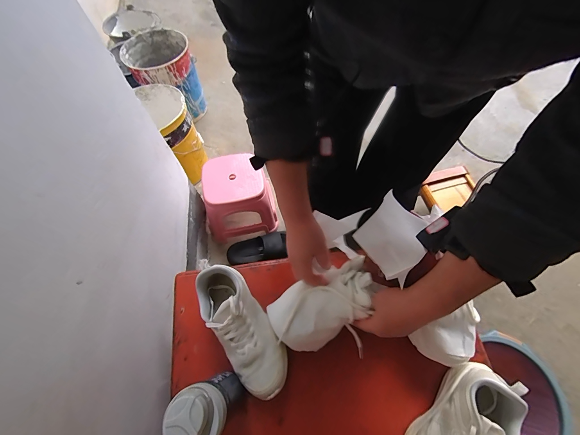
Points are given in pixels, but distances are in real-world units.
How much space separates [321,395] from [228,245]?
706 mm

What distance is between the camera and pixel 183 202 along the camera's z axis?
2.797 feet

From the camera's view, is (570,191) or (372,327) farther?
(372,327)

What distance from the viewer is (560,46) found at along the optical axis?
187mm

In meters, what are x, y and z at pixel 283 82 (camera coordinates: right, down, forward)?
(-0.007, -0.164, 0.322)

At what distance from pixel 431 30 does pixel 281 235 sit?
0.846 meters

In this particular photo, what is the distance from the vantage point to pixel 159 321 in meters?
0.619

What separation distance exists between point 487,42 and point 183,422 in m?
0.448

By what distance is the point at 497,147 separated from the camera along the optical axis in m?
1.297

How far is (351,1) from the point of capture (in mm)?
221

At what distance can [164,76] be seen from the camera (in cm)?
119.2

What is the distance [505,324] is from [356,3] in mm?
1174

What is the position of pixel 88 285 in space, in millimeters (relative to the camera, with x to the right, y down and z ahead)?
(-303, 103, 400)

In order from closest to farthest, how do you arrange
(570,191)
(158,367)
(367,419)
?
(570,191)
(367,419)
(158,367)

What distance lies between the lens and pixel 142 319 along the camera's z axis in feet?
1.794

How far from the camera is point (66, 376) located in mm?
343

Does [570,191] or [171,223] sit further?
[171,223]

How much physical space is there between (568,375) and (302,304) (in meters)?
1.039

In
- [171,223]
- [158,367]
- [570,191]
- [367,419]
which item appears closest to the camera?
[570,191]

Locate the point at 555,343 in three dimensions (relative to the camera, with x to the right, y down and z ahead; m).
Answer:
(0.919, 0.436, 0.916)

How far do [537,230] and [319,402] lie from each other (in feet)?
1.373

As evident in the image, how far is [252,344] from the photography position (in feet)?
1.481
